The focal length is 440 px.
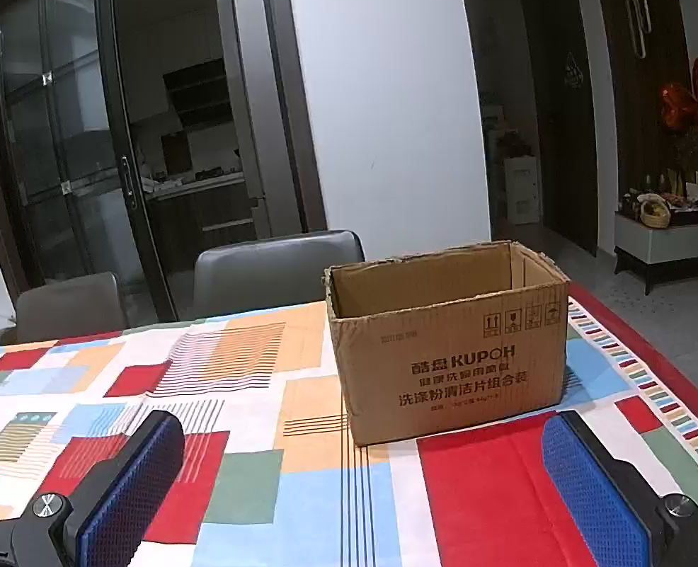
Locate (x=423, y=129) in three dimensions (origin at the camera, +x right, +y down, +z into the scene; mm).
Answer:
(254, -533, 1420)

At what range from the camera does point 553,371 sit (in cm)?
41.1

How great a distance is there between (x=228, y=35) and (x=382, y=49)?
0.676 meters

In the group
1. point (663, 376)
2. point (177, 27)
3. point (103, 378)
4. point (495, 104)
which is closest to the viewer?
point (663, 376)

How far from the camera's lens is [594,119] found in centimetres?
232.2

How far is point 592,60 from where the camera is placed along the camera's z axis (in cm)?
213.6

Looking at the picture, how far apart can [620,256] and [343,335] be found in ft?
8.408

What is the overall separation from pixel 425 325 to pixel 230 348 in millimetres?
418

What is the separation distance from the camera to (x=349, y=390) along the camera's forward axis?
1.323ft

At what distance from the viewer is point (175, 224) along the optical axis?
3512 mm

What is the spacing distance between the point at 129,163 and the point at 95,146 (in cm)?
19.5

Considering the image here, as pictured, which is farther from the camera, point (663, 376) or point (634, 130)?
point (634, 130)

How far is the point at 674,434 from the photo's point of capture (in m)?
0.336

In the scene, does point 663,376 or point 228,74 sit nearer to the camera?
point 663,376

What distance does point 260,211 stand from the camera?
1.803 meters

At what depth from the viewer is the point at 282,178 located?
1.608 m

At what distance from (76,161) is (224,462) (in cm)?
166.6

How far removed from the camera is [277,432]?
18.83 inches

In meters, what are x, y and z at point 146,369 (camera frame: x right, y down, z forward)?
(-0.341, 0.143, 0.664)

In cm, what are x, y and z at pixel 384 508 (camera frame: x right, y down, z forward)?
(3.1, 20.1, 35.1)

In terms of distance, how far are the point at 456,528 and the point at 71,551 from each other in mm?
332

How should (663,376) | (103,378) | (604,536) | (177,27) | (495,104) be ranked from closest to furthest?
(604,536), (663,376), (103,378), (177,27), (495,104)

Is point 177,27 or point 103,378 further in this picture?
point 177,27
